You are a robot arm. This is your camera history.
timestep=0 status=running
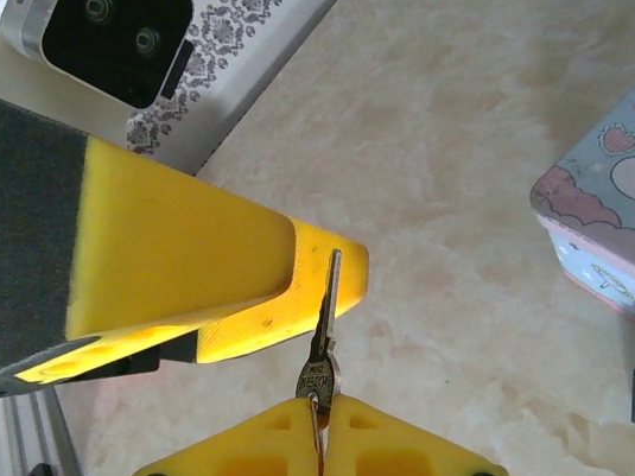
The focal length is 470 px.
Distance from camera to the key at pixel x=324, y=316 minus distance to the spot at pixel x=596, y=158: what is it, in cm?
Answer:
-12.2 cm
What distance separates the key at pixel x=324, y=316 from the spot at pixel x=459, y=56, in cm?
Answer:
40.4 cm
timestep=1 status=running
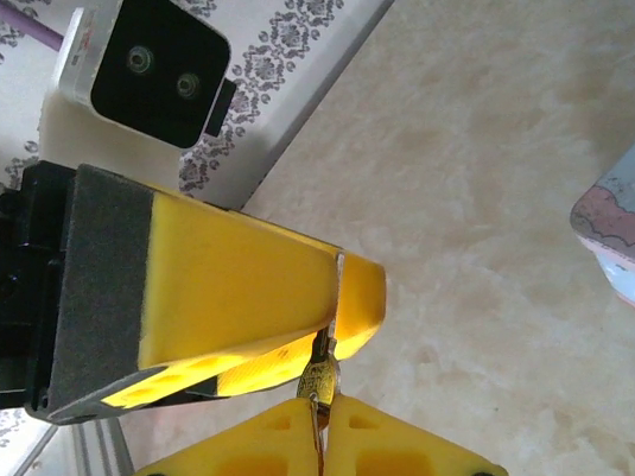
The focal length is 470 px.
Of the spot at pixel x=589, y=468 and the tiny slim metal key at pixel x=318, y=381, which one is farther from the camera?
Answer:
the spot at pixel x=589, y=468
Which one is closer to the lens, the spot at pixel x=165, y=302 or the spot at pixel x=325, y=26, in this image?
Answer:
the spot at pixel x=165, y=302
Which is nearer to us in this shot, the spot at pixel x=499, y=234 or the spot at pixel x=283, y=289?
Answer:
the spot at pixel x=283, y=289
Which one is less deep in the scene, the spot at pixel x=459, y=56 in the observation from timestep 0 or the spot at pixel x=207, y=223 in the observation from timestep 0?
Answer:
the spot at pixel x=207, y=223 in the observation from timestep 0
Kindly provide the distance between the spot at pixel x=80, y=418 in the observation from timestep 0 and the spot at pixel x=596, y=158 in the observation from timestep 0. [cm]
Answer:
49.5 cm
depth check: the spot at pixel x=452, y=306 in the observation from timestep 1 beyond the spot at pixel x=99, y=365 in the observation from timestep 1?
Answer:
yes
